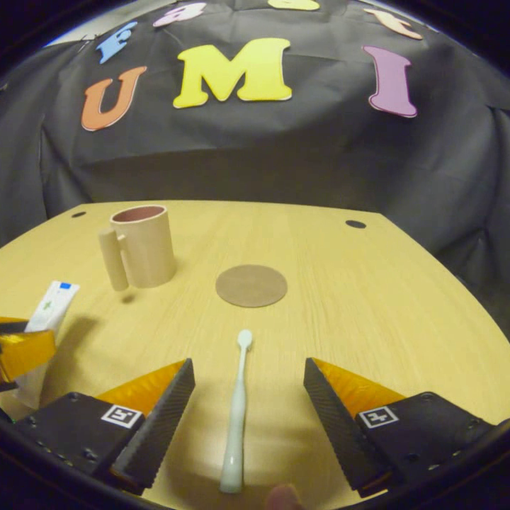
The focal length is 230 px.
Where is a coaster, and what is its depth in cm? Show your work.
Location: (252, 285)
Opposite edges: (215, 286), (287, 286)
Size in the image = 287 − 215 = 72 px
True size ≈ 9.1 cm
Distance = focal length × true size ÷ size in the image = 230 × 9.1 ÷ 72 = 29.1 cm
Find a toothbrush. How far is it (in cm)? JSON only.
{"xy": [236, 418], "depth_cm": 12.3}
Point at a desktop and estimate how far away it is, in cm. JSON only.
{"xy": [399, 319], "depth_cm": 22.3}
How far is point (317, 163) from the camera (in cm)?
59.7
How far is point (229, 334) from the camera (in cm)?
21.1
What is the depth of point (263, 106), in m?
0.528
